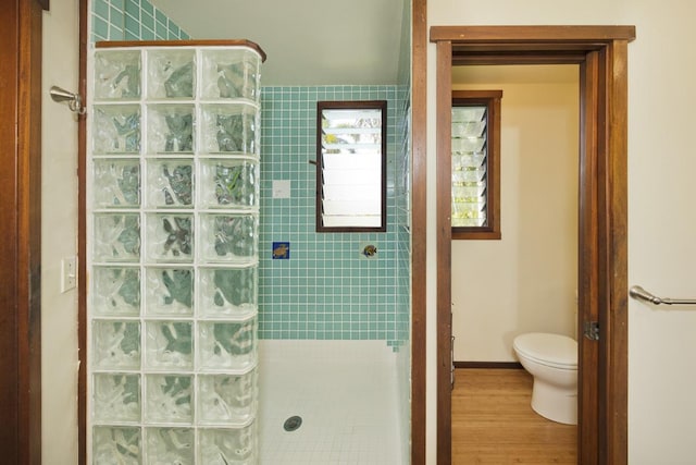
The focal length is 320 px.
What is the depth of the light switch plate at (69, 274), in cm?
115.9
